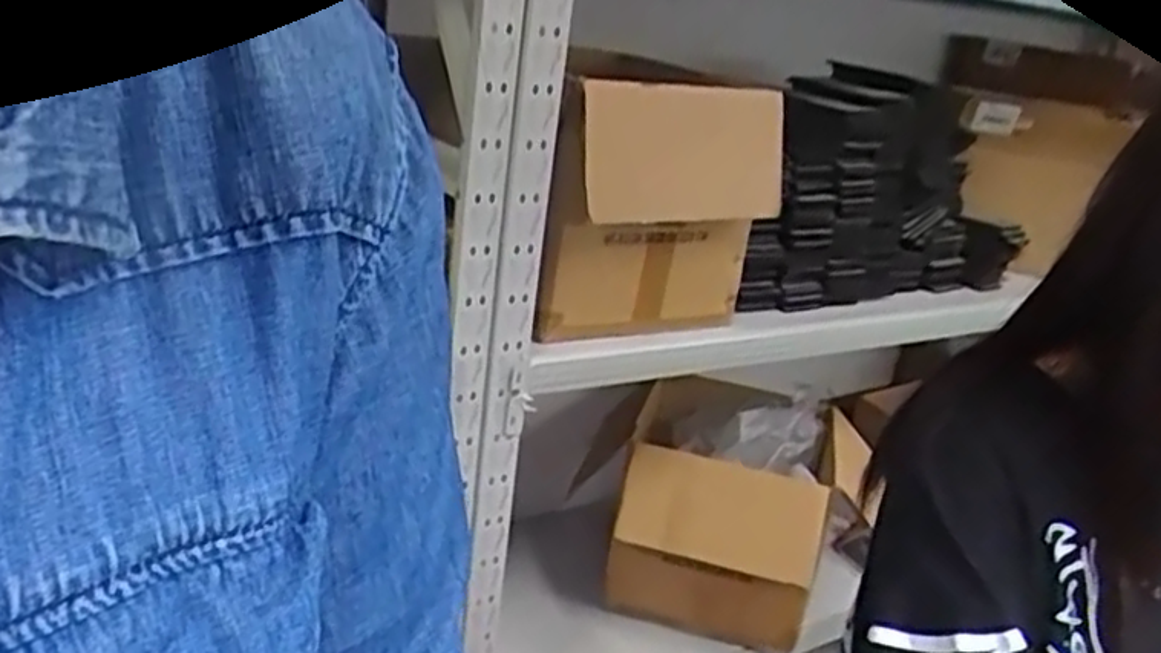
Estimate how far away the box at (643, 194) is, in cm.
123.0
